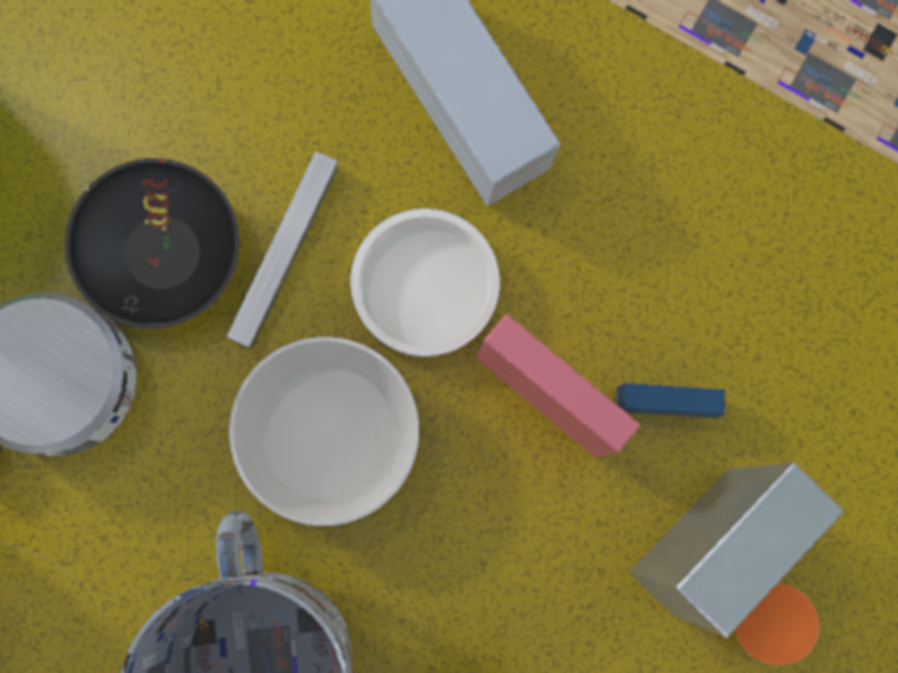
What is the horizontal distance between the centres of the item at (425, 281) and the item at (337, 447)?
0.098 m.

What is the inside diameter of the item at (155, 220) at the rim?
0.089 m.

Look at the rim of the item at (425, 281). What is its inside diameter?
0.072 m.

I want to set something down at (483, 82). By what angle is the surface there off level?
0°.

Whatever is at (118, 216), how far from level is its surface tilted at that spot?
35°.

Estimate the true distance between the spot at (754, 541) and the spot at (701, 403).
0.106 m.

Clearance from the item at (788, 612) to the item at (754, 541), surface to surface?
0.017 m.

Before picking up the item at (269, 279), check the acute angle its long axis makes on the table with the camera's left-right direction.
66°.

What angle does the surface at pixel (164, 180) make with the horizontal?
44°.

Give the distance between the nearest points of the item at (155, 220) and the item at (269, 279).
0.013 m.

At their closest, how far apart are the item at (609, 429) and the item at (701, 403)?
0.009 m.

